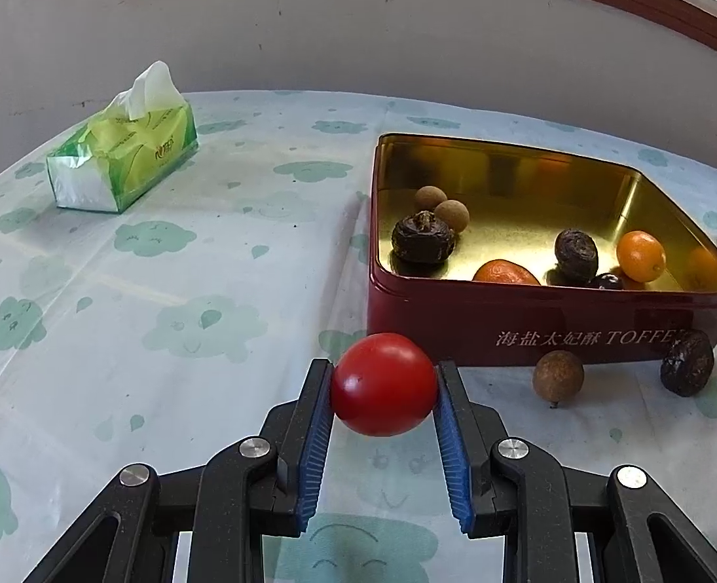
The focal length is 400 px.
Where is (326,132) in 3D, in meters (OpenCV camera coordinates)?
(-0.037, -0.176, 0.424)

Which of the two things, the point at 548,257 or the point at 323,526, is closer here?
the point at 323,526

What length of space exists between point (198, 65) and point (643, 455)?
2.857 ft

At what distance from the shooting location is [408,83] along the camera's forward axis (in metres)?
0.628

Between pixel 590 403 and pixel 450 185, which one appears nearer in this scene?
pixel 590 403

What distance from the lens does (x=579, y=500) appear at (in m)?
0.065

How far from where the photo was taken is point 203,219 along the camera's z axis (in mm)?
283

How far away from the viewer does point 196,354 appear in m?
0.189

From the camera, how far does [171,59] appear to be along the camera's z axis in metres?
0.664

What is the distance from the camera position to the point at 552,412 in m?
0.167

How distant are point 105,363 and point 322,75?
63.5cm

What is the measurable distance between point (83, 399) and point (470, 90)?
0.686m

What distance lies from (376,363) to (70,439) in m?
0.153

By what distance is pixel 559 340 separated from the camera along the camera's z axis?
6.94 inches

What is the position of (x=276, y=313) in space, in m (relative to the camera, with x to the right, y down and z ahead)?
(-0.044, 0.012, 0.214)

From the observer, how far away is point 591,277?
23.2 cm

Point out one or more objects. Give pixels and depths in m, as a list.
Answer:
- open red tin (551, 331): 0.172 m
- dark wrinkled fruit (688, 362): 0.155 m
- brown longan (558, 377): 0.163 m
- red tomato (384, 384): 0.106 m
- cloud-print worktop (118, 321): 0.201 m

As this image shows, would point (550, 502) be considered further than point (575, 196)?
No
